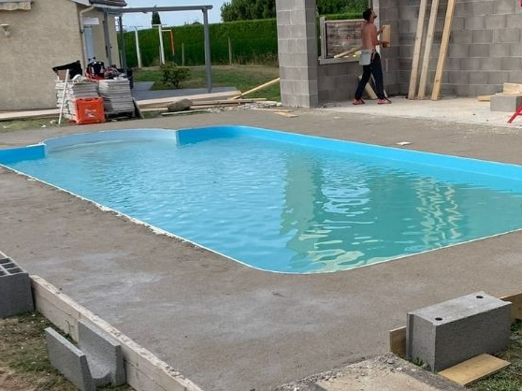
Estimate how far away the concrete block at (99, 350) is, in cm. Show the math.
Edges: (86, 321), (114, 386)
Physical size: about 32.2 cm
Size in pixels = sqrt((114 - 86)^2 + (386 - 321)^2) = 71 px
Focal length: about 720 px
Distance from the camera = focal length * physical size / size in pixels = 720 * 32.2 / 71 = 326.5 cm
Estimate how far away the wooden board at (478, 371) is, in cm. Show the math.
Edges: (438, 373), (509, 362)
Physical size: about 31.8 cm
Size in pixels = sqrt((509 - 438)^2 + (373 - 362)^2) = 72 px
Distance from the camera = focal length * physical size / size in pixels = 720 * 31.8 / 72 = 318.0 cm
